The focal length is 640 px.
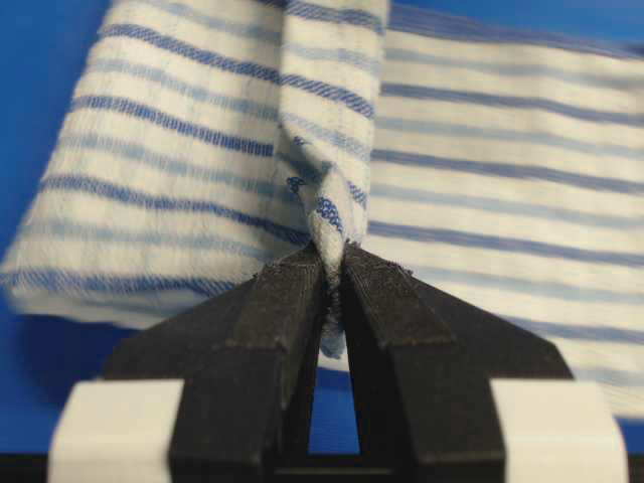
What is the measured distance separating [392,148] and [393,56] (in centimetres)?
3.8

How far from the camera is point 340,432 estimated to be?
7.63 inches

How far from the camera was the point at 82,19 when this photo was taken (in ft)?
0.828

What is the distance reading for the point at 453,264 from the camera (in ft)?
0.690

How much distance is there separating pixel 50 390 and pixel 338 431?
0.297ft

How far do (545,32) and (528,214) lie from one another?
3.17 inches

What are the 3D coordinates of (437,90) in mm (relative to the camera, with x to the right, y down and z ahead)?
(46, -54, 235)

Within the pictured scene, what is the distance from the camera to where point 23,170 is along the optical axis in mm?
227

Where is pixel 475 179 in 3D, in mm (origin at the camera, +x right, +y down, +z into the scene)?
(57, -20, 222)

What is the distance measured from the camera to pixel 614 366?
0.650ft

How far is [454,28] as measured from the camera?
24.6 cm

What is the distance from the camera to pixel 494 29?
247 mm

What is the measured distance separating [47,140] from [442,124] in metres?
0.143

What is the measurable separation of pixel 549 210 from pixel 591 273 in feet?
0.081

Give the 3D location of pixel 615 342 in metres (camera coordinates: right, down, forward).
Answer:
(0.096, 0.033, 0.201)

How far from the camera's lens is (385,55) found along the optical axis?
9.43 inches

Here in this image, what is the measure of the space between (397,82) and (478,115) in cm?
3.2

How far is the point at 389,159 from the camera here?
0.225 m
